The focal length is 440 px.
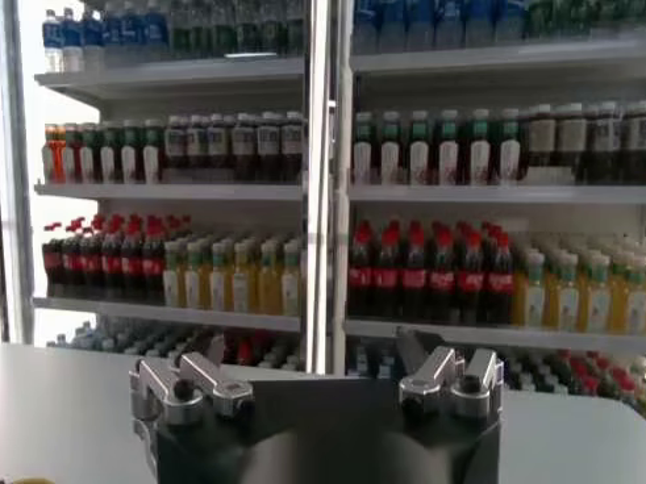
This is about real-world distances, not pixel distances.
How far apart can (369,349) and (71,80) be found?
48.90 inches

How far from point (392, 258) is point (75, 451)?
2.791 feet

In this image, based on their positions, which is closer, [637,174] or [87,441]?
[87,441]

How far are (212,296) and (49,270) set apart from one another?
56.5cm

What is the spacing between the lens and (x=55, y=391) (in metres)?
0.591

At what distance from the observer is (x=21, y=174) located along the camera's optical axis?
200.7cm

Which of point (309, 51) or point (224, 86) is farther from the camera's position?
point (224, 86)

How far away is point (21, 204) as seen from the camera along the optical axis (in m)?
2.021

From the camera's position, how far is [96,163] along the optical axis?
1320 mm

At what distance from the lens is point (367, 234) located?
1.190 meters

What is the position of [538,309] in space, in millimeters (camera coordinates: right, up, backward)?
(530, -167, -1096)

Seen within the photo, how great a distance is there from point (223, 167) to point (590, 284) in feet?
3.280

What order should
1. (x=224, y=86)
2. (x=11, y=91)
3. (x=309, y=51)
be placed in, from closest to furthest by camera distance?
1. (x=309, y=51)
2. (x=224, y=86)
3. (x=11, y=91)

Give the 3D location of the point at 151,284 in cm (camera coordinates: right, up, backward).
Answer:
(-51.4, -12.8, -128.2)

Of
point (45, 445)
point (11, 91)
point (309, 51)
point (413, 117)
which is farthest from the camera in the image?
point (11, 91)

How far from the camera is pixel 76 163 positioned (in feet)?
4.343

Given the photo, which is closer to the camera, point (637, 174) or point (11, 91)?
point (637, 174)

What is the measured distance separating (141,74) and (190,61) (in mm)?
159

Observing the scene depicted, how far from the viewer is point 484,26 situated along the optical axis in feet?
3.702

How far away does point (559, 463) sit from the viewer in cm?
47.1

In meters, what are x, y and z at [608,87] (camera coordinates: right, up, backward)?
(0.838, 0.454, -1.322)

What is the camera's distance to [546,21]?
1.103 m

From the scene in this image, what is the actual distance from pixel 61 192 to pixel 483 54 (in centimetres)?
126.8
